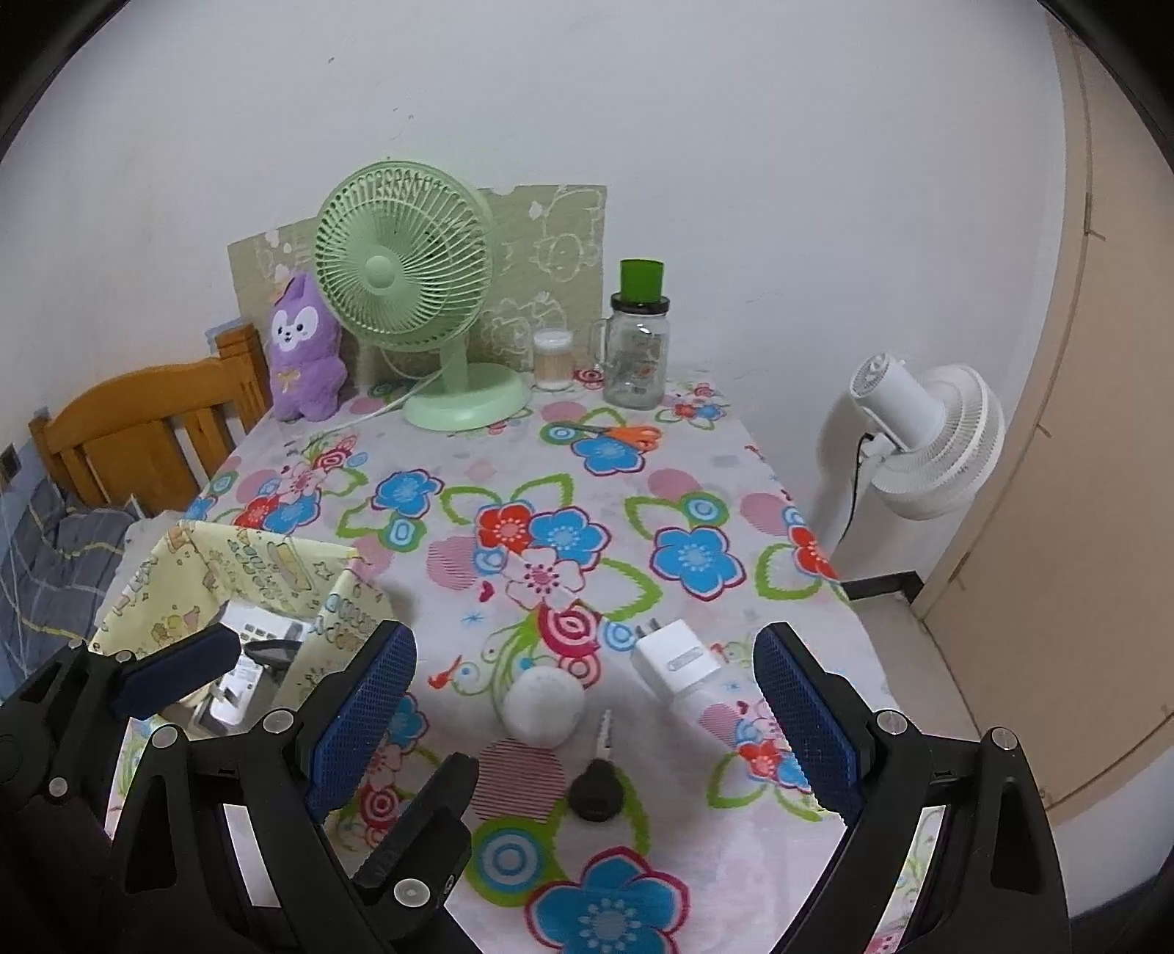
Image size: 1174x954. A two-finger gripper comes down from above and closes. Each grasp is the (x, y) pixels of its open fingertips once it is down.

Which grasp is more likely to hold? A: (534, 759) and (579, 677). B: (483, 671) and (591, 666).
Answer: A

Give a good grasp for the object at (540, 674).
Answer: [[486, 718], [601, 702]]

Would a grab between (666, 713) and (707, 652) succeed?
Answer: Yes

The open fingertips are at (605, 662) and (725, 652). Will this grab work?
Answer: Yes

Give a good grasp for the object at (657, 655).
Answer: [[633, 709], [704, 629]]

